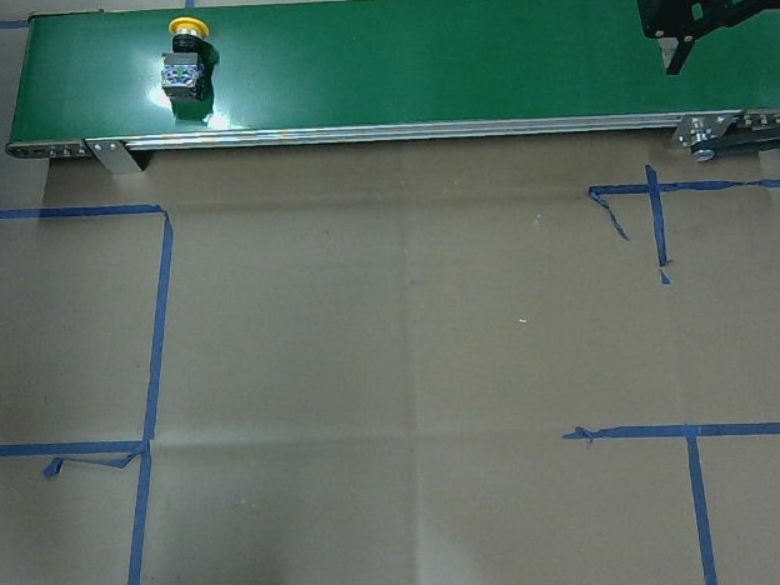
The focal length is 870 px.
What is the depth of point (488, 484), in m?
0.769
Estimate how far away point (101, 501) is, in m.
0.779
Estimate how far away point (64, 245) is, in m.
0.884
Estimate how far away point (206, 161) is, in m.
0.912
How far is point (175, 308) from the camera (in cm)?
85.1
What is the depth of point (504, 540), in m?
0.741
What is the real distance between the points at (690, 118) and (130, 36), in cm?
56.8
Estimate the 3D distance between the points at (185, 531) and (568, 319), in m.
0.396
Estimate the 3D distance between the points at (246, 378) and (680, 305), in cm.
41.5
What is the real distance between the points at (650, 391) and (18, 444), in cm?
58.2
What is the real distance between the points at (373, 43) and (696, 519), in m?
0.534
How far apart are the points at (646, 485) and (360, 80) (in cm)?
45.9
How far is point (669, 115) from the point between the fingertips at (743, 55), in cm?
30.1
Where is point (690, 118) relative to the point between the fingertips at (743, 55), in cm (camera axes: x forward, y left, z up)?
29.7, -7.0, -0.7
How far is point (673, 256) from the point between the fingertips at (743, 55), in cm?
33.8
